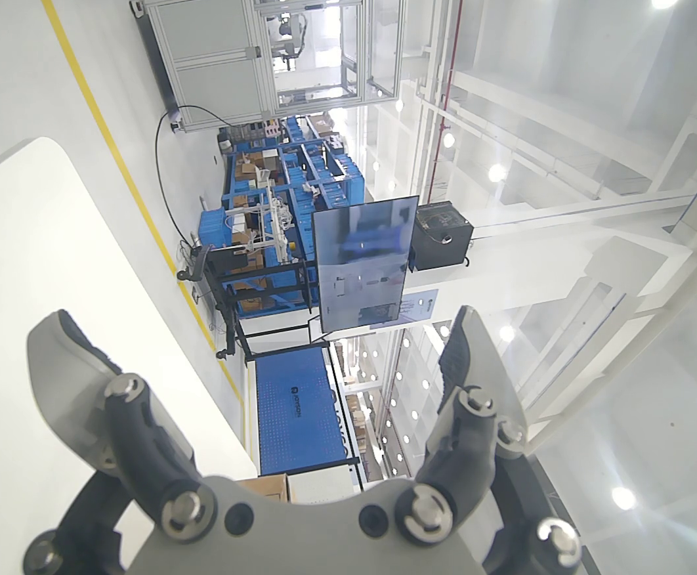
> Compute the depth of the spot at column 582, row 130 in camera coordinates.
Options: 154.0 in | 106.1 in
154.0 in
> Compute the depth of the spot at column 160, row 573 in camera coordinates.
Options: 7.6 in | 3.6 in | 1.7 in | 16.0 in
1.7 in
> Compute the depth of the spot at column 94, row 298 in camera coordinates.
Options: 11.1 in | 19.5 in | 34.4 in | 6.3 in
11.1 in
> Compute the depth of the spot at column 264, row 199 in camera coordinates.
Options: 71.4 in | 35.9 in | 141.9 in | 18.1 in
141.9 in
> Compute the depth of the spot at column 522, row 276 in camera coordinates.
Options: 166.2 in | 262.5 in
166.2 in
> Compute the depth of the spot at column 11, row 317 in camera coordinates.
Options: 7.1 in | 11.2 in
7.1 in
